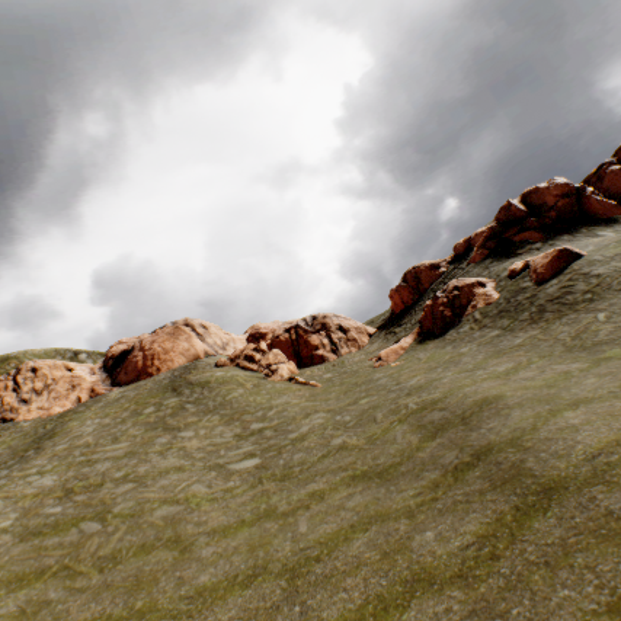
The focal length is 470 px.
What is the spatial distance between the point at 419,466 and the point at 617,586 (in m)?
7.35

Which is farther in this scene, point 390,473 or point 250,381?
point 250,381

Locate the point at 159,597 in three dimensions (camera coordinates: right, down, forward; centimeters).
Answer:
(-365, 680, 1203)

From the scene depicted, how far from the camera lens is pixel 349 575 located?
1015cm

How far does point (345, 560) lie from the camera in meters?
10.7

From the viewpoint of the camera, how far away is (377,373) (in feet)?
98.8

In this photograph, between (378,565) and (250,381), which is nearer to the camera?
(378,565)

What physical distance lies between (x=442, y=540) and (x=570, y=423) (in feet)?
13.8

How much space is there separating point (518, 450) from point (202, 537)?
30.5ft

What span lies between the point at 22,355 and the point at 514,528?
7465cm

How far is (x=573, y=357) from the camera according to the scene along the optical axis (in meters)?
17.5

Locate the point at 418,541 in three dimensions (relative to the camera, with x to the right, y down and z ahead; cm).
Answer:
(219, 466, 1017)

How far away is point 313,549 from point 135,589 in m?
4.77

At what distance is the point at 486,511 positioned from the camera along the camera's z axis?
9.92m

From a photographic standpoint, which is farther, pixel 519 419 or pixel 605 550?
pixel 519 419

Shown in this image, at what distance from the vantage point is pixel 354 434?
19.5 meters

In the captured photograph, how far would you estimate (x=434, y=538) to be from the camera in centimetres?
997

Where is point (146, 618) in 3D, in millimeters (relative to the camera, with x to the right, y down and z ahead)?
(-3695, 6824, 11265)

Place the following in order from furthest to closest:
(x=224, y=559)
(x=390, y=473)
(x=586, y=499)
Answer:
(x=390, y=473), (x=224, y=559), (x=586, y=499)

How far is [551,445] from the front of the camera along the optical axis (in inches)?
424

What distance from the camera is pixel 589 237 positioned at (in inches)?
1260

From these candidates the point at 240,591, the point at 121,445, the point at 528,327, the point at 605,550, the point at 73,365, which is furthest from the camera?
the point at 73,365

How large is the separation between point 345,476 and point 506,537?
7.34 metres
